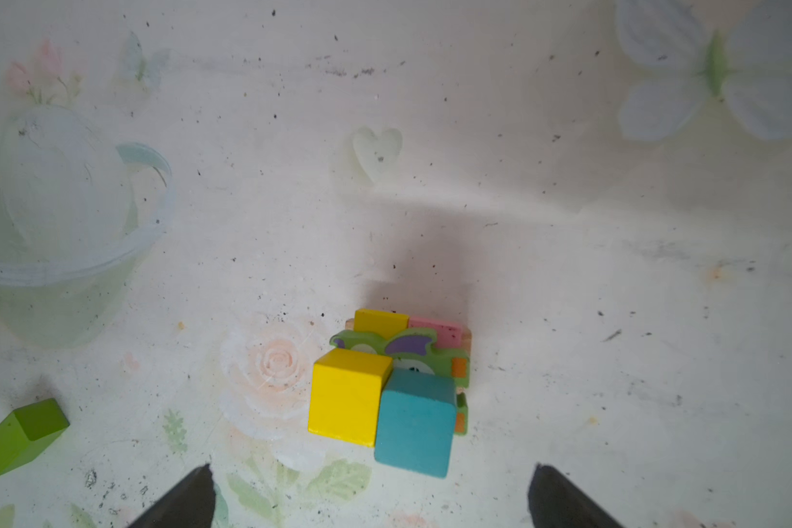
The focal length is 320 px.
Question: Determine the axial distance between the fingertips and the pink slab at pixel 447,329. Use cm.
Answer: 8.4 centimeters

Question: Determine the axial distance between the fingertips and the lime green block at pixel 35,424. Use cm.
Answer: 14.1 centimeters

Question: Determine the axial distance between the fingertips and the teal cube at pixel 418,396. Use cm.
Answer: 3.7 centimeters

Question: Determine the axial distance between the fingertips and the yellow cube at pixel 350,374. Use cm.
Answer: 4.5 centimeters

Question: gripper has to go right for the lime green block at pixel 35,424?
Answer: nope

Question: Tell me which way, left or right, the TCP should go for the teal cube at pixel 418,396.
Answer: right

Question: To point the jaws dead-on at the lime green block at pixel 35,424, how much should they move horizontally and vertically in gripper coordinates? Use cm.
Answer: 28.2 centimeters to the left and 12.2 centimeters down

